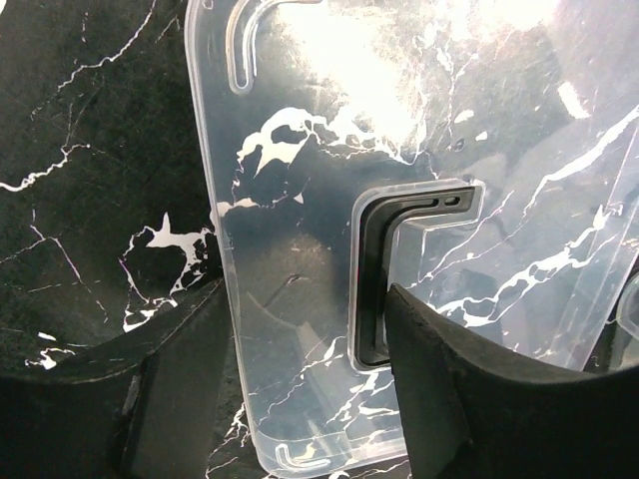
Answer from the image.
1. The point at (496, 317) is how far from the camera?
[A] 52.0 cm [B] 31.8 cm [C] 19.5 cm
C
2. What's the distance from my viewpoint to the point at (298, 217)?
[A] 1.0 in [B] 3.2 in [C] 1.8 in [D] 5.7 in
D
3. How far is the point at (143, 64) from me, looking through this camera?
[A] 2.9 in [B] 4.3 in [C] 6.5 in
B
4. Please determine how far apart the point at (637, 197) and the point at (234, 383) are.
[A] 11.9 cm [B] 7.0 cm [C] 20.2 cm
C
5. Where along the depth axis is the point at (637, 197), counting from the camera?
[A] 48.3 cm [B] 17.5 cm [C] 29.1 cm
B
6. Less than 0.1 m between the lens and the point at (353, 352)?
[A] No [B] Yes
A
